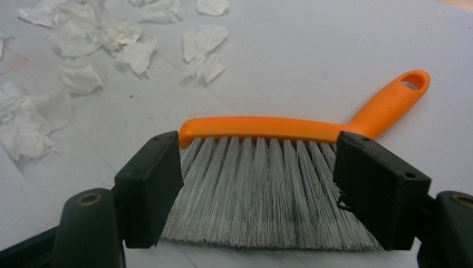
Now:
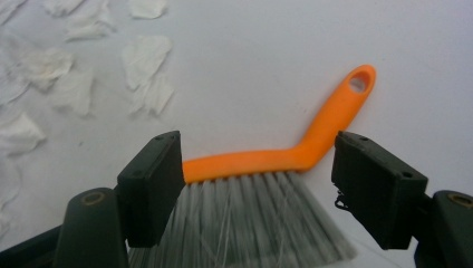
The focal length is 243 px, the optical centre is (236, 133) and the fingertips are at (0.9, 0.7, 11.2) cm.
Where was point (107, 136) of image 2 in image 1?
[156, 94]
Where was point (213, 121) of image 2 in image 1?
[258, 97]
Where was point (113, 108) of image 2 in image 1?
[166, 73]
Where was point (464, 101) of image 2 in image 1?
out of view
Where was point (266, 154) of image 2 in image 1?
[301, 123]
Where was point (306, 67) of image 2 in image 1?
[355, 67]
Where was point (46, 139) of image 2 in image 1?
[102, 87]
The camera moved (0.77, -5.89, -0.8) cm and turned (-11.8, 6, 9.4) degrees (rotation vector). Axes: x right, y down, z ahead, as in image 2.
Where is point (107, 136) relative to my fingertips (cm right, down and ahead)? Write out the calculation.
Match in image 1: (156, 94)
Lens distortion: small
Corrected for the turn = (156, 94) rotated by (11.8, -6, -9.4) degrees = (111, 55)
Parallax in y = 55 − 136 = -81 px
Pixels from centre = 55 − 133 = -78 px
Depth = (focal length × move down − pixels from centre × move ahead) / parallax = (243 × (-5.89) − (-78) × (-0.8)) / (-81) = (-1431.27 − 62.4) / (-81) = -1493.67 / (-81) = 18.4 cm
Right of the camera = (x − centre x) × depth / focal length = (107 − 236) × 18.4 / 243 = -9.8 cm
Down from the camera = (y − centre y) × depth / focal length = (136 − 133) × 18.4 / 243 = 0.2 cm
From the fingertips = (right, down, depth) − fingertips = (-9.8, 0.2, 18.4) − (0.9, 0.7, 11.2) = (-10.7, -0.5, 7.2) cm
If I closed now, would that point be between the fingertips? no
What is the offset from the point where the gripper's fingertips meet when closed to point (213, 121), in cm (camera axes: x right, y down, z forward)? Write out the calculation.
Match in image 1: (258, 97)
Lens distortion: small
Corrected for the turn = (258, 97) rotated by (11.8, -6, -9.4) degrees = (222, 43)
Parallax in y = 43 − 121 = -78 px
Pixels from centre = 43 − 133 = -90 px
Depth = (focal length × move down − pixels from centre × move ahead) / parallax = (243 × (-5.89) − (-90) × (-0.8)) / (-78) = (-1431.27 − 72) / (-78) = -1503.27 / (-78) = 19.3 cm
Right of the camera = (x − centre x) × depth / focal length = (213 − 236) × 19.3 / 243 = -1.8 cm
Down from the camera = (y − centre y) × depth / focal length = (121 − 133) × 19.3 / 243 = -1.0 cm
From the fingertips = (right, down, depth) − fingertips = (-1.8, -1.0, 19.3) − (0.9, 0.7, 11.2) = (-2.7, -1.7, 8.1) cm
If I closed now, would that point be between the fingertips? no
